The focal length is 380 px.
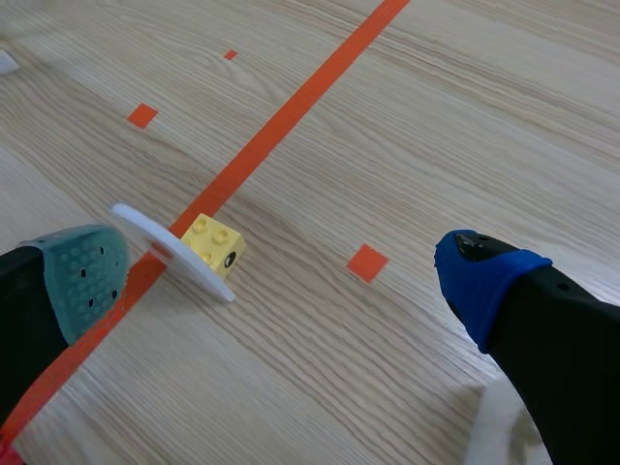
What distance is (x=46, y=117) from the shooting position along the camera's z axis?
316mm

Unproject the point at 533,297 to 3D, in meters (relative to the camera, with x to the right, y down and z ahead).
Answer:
(0.046, 0.014, 0.080)

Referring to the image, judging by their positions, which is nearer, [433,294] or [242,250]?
[433,294]

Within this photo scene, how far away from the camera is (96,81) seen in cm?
32.7

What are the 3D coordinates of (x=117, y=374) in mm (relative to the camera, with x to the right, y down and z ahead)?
(-120, 87, 227)

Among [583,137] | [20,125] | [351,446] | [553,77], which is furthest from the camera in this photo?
[20,125]

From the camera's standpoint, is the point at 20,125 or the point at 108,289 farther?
the point at 20,125

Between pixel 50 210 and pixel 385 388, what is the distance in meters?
0.266

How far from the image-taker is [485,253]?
3.70 inches

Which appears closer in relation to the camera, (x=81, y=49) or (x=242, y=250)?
(x=242, y=250)

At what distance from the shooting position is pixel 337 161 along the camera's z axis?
0.899 ft

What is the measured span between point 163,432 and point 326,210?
0.166 m

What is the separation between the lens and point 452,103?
286mm

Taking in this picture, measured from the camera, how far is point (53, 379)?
0.229 meters

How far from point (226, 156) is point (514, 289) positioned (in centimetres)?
23.8

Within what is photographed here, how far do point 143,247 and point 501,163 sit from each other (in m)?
0.254

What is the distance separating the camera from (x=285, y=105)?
0.979ft

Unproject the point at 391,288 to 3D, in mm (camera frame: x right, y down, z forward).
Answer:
(47, 36, 235)

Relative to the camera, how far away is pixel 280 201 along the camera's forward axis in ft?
0.869

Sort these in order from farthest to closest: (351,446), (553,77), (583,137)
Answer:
1. (553,77)
2. (583,137)
3. (351,446)

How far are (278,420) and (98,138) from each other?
254mm

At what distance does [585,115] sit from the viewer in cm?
27.2

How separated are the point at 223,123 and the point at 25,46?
0.752 ft
